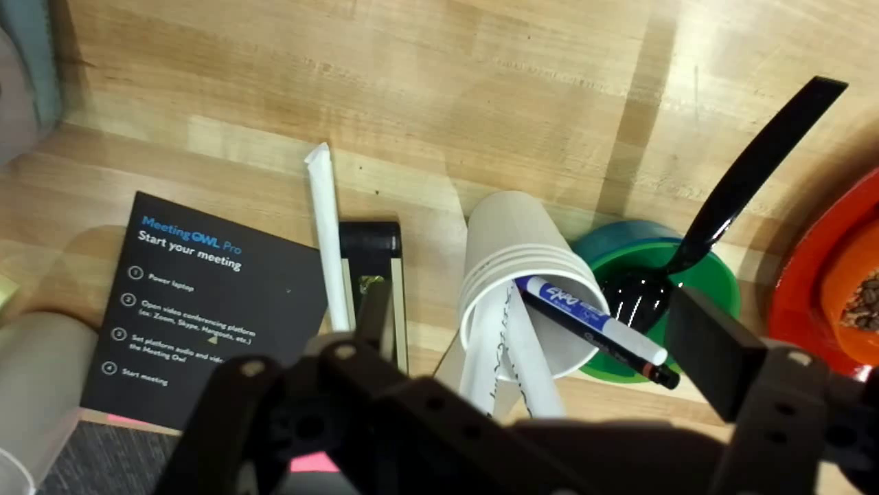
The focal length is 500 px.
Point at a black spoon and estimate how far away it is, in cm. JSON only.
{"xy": [639, 287], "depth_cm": 34.2}
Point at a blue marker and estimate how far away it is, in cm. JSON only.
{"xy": [538, 287], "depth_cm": 28.2}
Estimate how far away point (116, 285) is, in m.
0.353
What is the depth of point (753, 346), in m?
0.124
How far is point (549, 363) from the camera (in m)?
0.289
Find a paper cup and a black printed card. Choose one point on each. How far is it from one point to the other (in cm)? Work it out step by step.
Paper cup: at (47, 342), depth ≈ 37.0 cm
Black printed card: at (218, 294), depth ≈ 36.4 cm
Offset across the image ≈ 13.2 cm
Depth offset = 37.0 − 36.4 = 0.6 cm
Total distance = √(offset across the image² + depth offset²) = √(13.2² + 0.6²) = 13.2 cm
